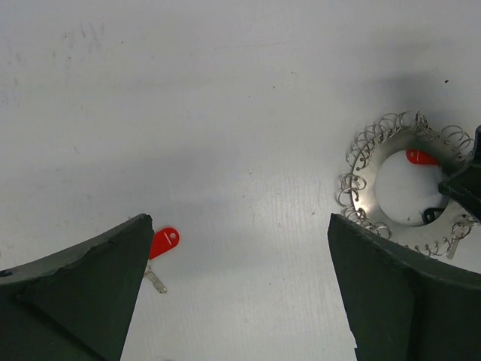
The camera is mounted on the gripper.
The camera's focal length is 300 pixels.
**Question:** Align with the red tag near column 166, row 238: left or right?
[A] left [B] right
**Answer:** [A]

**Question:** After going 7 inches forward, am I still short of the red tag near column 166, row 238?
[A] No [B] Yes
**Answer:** [A]

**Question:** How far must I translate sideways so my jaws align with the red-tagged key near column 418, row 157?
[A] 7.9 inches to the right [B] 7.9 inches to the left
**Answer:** [A]

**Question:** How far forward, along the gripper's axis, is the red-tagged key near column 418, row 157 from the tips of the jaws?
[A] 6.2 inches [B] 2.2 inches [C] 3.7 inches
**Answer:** [A]

